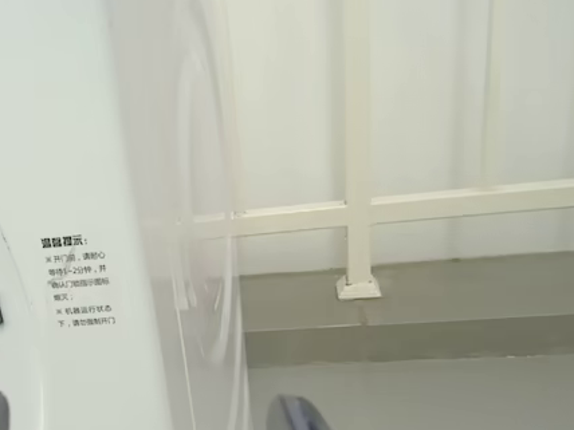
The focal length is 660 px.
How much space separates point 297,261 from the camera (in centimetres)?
127.3

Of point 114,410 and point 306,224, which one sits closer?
point 114,410

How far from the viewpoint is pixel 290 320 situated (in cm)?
114.5

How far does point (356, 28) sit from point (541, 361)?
58.6cm

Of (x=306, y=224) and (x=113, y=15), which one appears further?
(x=306, y=224)

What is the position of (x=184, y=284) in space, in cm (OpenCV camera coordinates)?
(-5.7, 4.0, 37.4)

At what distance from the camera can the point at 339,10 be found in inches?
43.88

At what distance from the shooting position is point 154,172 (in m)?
0.303

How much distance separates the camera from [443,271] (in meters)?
1.304

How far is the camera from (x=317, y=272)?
1295 mm

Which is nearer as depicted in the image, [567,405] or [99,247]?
[99,247]

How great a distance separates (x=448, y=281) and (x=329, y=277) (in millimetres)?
201

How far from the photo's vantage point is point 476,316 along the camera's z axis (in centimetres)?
113.9

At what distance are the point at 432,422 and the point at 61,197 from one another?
0.828 m

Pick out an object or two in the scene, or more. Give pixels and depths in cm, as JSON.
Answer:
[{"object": "pale railing", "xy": [549, 186], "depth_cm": 116.8}]

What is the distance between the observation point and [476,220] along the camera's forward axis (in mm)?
1318

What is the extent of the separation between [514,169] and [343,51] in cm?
36.1

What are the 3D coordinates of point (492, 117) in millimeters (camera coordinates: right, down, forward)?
(309, -145, 1169)
